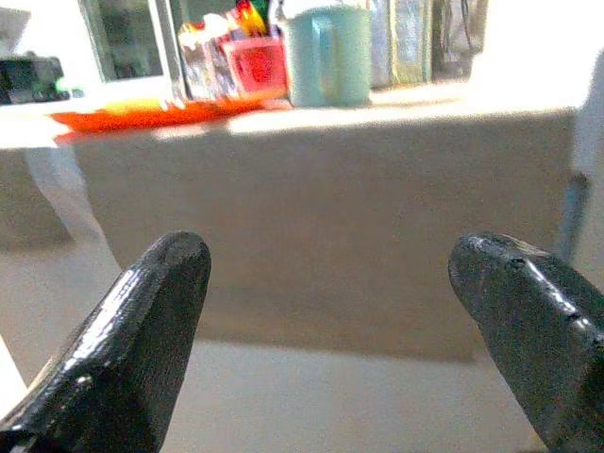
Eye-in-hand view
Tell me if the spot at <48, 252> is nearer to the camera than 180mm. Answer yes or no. No
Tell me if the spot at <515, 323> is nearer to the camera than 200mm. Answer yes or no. Yes
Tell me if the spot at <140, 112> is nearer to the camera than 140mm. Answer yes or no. No
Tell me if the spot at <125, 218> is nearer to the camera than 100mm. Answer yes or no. No
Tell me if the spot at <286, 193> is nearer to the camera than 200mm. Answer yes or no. No
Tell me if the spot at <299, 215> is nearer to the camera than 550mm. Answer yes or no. Yes
